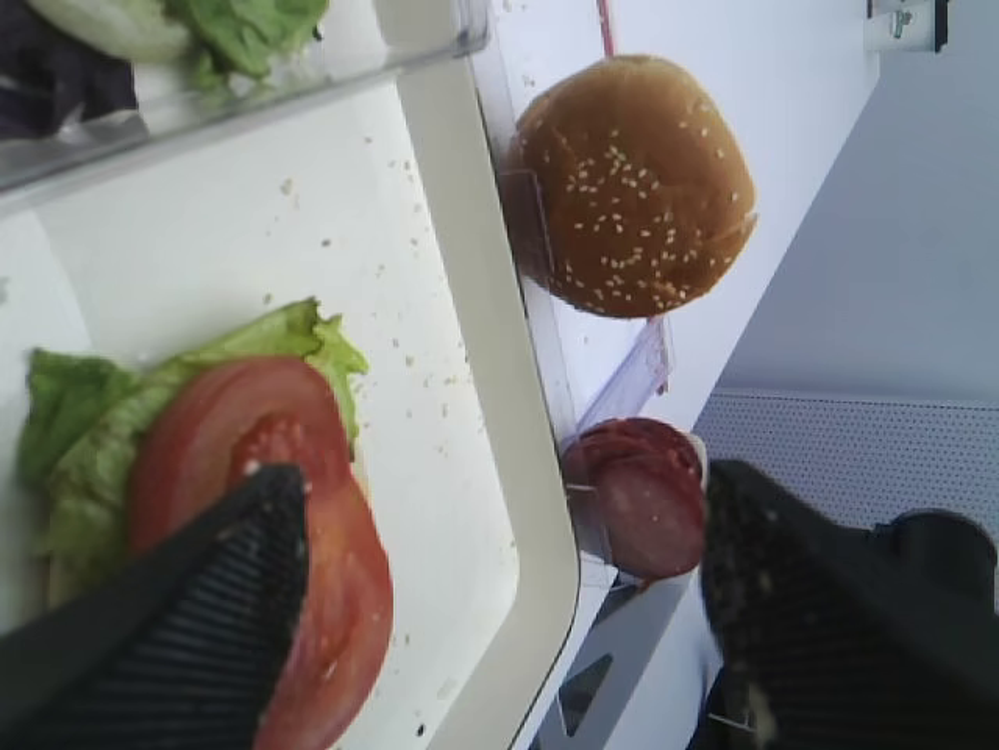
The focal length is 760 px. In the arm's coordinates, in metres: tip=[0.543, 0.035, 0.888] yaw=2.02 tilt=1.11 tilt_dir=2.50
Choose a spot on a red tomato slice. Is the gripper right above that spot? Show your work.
Red tomato slice: pixel (261, 410)
Where the gripper would land: (114, 480)
Gap right in the picture: about 0.011 m
Gap up in the picture: about 0.015 m
Picture right, in the arm's axes = (cos(yaw), sin(yaw)) = (cos(2.02), sin(2.02)) = (-0.434, 0.901)
Picture up, in the arm's axes = (-sin(yaw), cos(yaw)) = (-0.901, -0.434)
Move = gap right * picture right + gap up * picture up = 0.011 * (-0.434, 0.901) + 0.015 * (-0.901, -0.434) = (-0.018, 0.003) m
Target = tip + move = (0.543, 0.035) + (-0.018, 0.003) = (0.525, 0.038) m
Distance to move = sqrt((-0.018)^2 + 0.003^2) = 0.018 m
Lined up (within 0.02 m)? 0.018 < 0.02, so yes
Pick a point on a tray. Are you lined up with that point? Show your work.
Tray: pixel (133, 266)
Where the gripper would land: (114, 480)
Gap right in the picture: about 0.001 m
Gap up in the picture: about 0.047 m
Picture right, in the arm's axes = (cos(yaw), sin(yaw)) = (cos(2.02), sin(2.02)) = (-0.434, 0.901)
Picture up, in the arm's axes = (-sin(yaw), cos(yaw)) = (-0.901, -0.434)
Move = gap right * picture right + gap up * picture up = 0.001 * (-0.434, 0.901) + 0.047 * (-0.901, -0.434) = (-0.043, -0.019) m
Target = tip + move = (0.543, 0.035) + (-0.043, -0.019) = (0.500, 0.016) m
Distance to move = sqrt((-0.043)^2 + (-0.019)^2) = 0.047 m
Lined up (within 0.02 m)? 0.047 >= 0.02, so no
